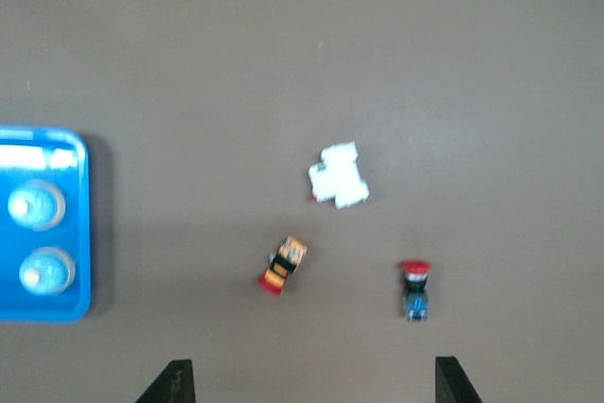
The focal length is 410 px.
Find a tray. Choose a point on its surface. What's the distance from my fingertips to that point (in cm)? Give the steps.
Where the fingertips would meet: pixel (314, 365), depth: about 16.4 cm
Tray: pixel (84, 235), depth: about 55.1 cm
Forward = object depth - fingertip depth = 55.1 - 16.4 = 38.7 cm
Right of the fingertips: about -33.8 cm
Down from the fingertips: about -3.3 cm
Total distance = sqrt(forward^2 + right^2 + down^2) = sqrt(38.7^2 + (-33.8)^2 + (-3.3)^2) = 51.5 cm
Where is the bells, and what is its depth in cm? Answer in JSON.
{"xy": [34, 208], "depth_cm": 53.6}
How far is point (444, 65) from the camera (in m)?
0.56
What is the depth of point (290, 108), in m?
0.56
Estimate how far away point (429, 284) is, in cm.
59.1
